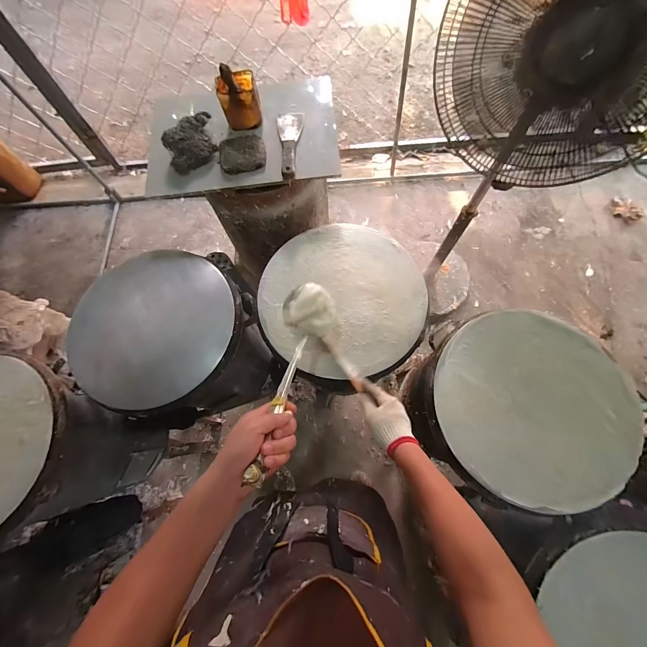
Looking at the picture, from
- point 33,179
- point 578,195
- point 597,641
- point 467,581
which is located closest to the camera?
point 467,581

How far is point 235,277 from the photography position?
100.6 cm

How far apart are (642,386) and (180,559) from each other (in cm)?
212.7

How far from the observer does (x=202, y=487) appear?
0.33 meters

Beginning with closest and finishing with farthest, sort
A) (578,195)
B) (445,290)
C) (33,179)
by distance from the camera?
(445,290) < (578,195) < (33,179)

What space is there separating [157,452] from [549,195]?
2.37 meters

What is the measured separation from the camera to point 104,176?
2122 mm

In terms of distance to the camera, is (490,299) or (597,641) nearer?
(597,641)

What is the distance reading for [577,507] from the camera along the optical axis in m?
0.55

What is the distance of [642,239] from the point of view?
1.69 m

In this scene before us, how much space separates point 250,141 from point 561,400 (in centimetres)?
90.1

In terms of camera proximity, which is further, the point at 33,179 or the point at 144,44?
the point at 33,179

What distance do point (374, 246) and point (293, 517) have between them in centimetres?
61.5

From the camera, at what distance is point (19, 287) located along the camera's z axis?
1.81 meters

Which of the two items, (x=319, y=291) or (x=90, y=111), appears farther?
(x=90, y=111)

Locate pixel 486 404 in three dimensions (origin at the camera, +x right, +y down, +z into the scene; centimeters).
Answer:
(33.4, 16.6, 61.9)

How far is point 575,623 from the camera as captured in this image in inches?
19.99

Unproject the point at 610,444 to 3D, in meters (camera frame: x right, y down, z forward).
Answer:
(0.547, 0.231, 0.574)

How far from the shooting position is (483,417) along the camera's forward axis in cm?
61.3

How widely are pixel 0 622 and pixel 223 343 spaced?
2.683ft

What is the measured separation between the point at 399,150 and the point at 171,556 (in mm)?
2290

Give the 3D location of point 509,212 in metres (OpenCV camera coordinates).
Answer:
(1.081, -0.645, 1.754)

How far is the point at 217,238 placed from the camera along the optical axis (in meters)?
1.78
